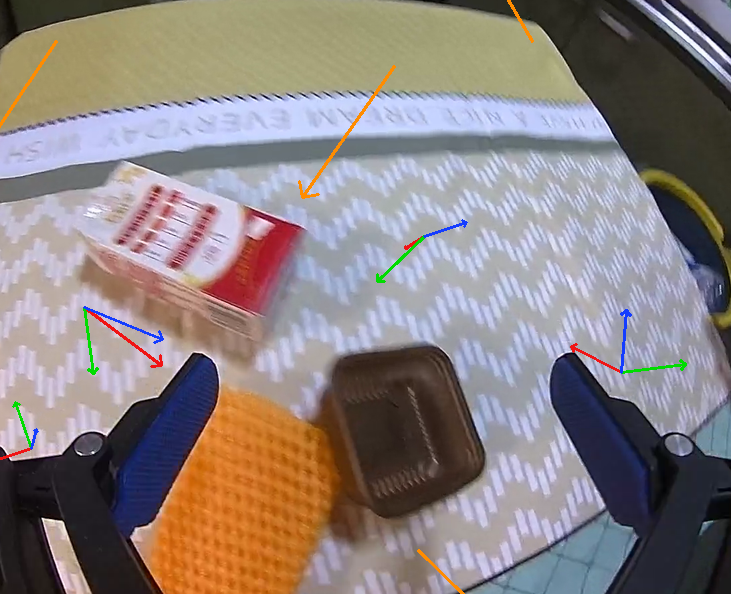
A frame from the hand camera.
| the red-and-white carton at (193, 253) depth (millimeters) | 180 |
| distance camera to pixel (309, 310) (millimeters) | 217 |
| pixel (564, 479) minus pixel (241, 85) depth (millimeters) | -81 |
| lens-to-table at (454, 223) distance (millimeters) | 264 |
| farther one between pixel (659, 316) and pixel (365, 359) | pixel (659, 316) |
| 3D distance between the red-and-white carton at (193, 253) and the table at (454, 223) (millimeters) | 165 |
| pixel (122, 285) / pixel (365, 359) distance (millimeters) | 139 |
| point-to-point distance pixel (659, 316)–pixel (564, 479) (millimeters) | 165 |
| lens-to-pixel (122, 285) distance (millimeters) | 198 |
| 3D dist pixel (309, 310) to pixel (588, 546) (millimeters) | 214 |
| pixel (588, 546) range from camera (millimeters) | 182 |
